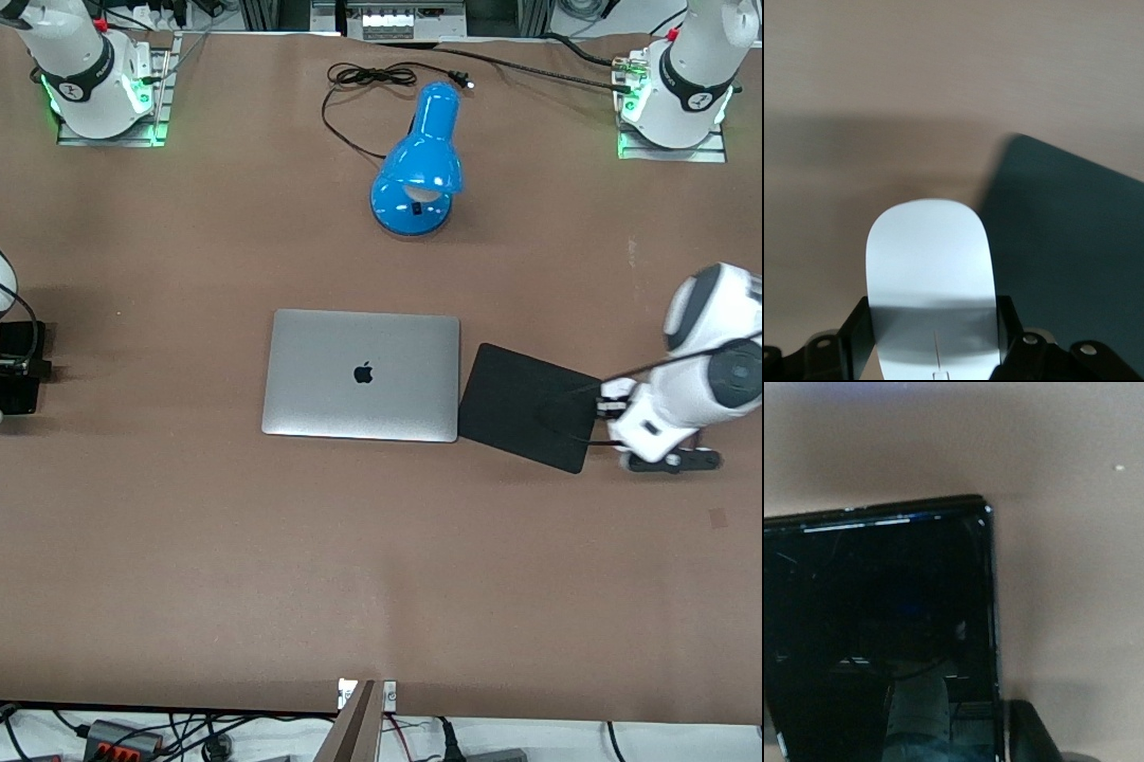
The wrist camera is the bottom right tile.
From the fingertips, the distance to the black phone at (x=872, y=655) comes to 51 millimetres.
